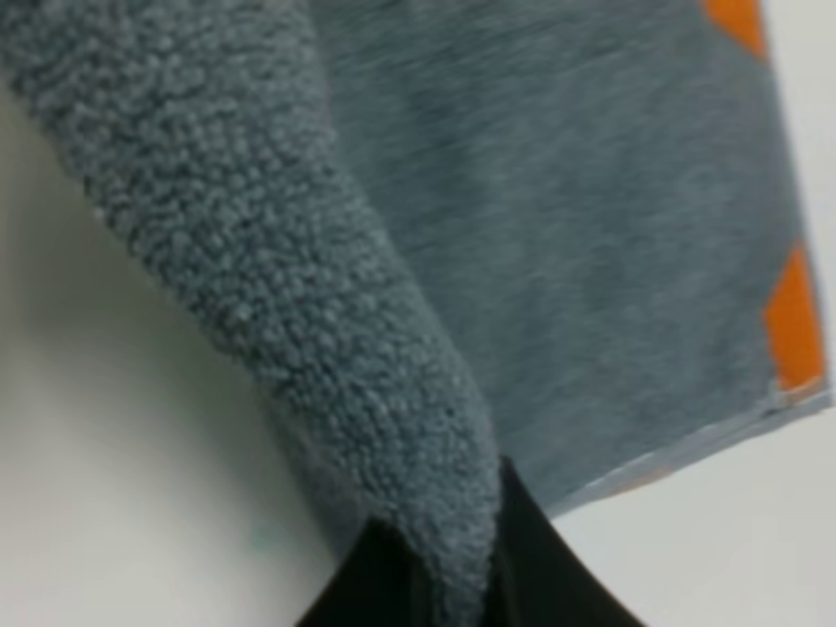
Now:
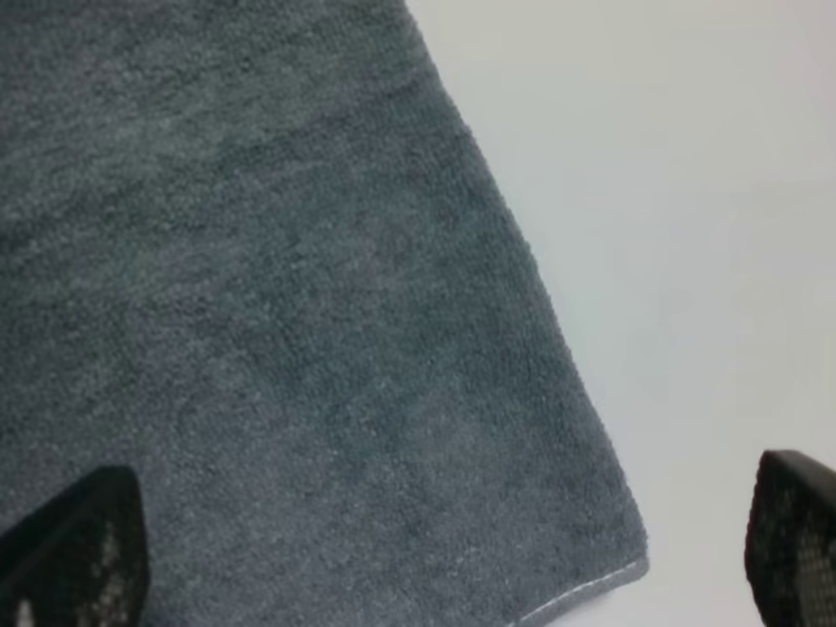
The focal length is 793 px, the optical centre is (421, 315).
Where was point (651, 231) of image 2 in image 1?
out of view
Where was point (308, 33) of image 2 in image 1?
out of view
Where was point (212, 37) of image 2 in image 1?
out of view
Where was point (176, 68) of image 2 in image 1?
out of view
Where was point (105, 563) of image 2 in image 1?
on the gripper
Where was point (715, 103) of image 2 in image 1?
out of view
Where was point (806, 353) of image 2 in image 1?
out of view
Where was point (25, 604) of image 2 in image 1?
on the gripper
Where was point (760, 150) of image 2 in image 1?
out of view
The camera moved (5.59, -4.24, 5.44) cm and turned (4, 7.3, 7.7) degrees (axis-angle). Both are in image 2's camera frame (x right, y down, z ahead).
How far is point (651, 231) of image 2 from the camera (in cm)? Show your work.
Match in image 1: out of view, so can't triangulate
Estimated depth ≈ 23.6 cm
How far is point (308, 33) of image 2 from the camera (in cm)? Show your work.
Match in image 1: out of view, so can't triangulate
Estimated depth ≈ 19.0 cm
